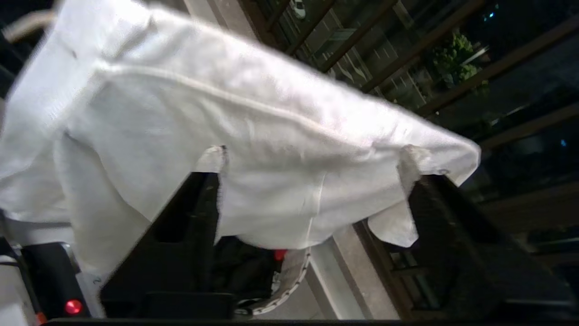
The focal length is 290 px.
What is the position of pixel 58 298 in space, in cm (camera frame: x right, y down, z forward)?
(-39.8, 23.1, 49.3)

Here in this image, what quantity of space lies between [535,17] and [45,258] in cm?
98.8

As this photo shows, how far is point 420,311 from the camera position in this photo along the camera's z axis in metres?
0.864

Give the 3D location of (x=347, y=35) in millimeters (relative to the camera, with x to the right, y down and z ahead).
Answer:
(158, -361, 823)

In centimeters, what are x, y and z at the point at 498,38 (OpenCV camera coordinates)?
(42.3, -25.4, 59.1)

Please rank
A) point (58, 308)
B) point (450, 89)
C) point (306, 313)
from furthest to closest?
point (306, 313), point (450, 89), point (58, 308)

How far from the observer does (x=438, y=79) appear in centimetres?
68.9

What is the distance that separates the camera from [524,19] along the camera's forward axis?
556 mm

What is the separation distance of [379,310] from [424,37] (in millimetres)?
776

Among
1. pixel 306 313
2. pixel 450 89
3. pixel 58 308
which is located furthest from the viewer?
pixel 306 313

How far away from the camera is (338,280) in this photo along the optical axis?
1006 millimetres

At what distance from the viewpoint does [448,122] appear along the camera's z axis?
70.0 cm

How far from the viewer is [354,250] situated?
918 mm

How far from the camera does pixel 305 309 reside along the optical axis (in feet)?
3.479

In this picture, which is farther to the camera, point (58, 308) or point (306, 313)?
point (306, 313)

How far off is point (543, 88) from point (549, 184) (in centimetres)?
19.3

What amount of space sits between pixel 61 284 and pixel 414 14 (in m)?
0.912

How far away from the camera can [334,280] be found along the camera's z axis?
3.407 ft

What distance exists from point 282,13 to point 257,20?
0.118 metres

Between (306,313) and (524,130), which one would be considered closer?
(524,130)

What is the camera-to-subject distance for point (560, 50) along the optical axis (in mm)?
525

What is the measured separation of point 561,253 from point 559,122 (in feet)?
0.894

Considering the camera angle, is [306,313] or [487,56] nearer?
[487,56]
